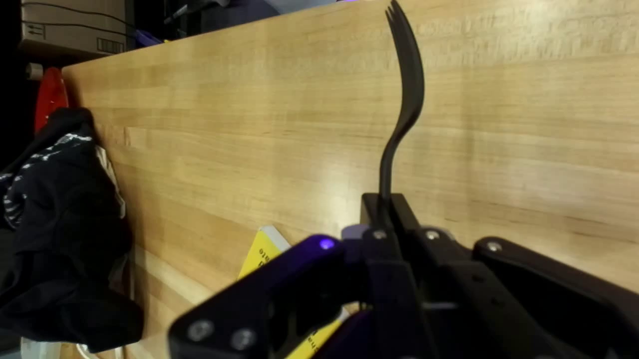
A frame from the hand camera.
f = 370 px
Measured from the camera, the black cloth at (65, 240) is 0.43 metres away.
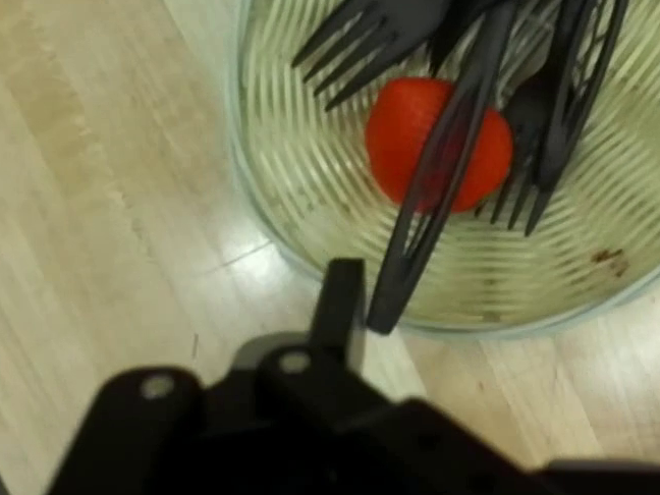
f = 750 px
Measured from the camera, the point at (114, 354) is 0.34 metres away.
